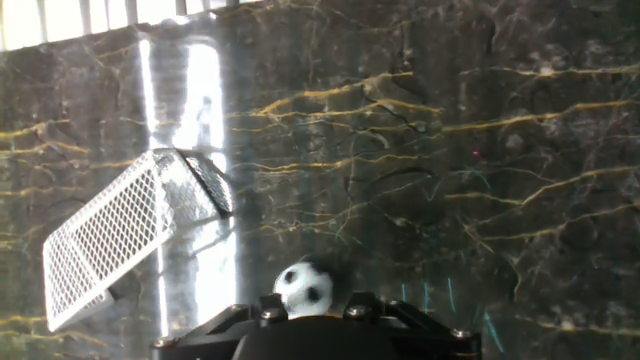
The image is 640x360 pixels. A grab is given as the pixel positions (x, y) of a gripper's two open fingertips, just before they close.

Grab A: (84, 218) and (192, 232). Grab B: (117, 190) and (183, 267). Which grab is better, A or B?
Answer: B

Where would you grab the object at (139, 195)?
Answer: [[104, 174], [169, 277]]

